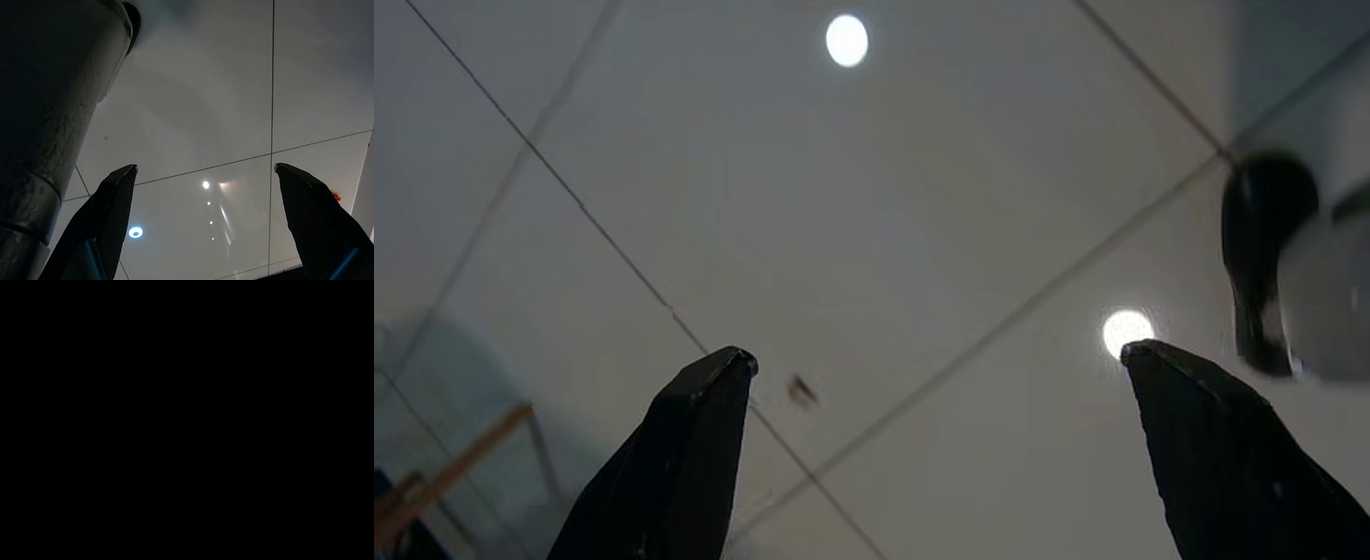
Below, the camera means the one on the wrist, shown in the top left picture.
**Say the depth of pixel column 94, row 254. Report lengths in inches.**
about 2.6 in

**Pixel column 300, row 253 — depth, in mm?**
about 88 mm

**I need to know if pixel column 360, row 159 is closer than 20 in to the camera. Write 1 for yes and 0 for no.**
0

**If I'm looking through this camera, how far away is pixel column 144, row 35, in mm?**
about 554 mm

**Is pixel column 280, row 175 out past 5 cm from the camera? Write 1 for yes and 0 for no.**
1

